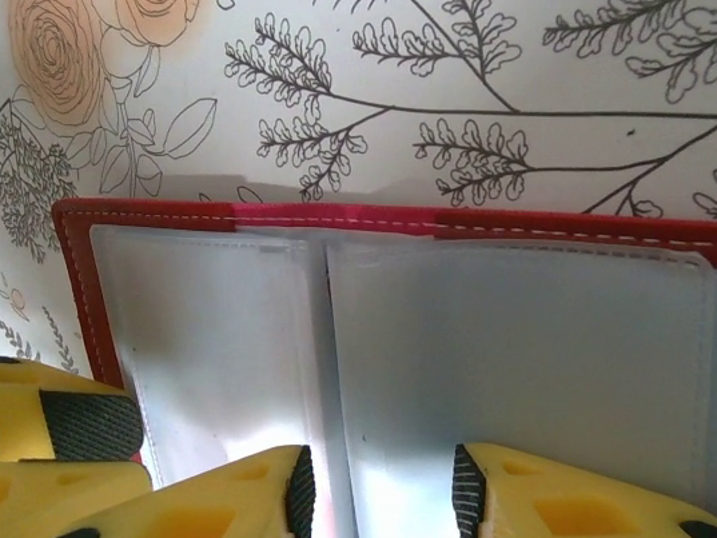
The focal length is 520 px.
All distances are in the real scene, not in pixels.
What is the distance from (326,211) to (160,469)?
9.5 cm

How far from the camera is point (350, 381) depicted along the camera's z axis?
0.10m

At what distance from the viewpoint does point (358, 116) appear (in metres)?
0.09

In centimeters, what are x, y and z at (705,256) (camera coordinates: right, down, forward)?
(4.5, -0.2, 6.5)

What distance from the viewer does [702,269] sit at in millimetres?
65

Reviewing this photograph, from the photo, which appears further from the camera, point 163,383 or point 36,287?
point 36,287

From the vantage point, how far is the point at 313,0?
8.8 centimetres

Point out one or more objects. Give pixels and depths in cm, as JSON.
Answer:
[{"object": "sleeves", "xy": [524, 350], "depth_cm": 8.0}]

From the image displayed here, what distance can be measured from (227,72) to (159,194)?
0.04 metres

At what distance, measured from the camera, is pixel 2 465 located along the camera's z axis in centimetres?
9.0

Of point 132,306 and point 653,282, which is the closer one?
point 653,282

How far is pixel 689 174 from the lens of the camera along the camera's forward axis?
66mm

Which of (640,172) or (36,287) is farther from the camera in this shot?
(36,287)

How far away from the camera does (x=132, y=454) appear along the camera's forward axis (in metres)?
0.14

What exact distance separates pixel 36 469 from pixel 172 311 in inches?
1.59

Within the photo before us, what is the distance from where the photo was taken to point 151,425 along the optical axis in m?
0.14

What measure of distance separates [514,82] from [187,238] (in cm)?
7.3

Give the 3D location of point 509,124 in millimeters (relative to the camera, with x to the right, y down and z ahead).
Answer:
(22, -21, 76)
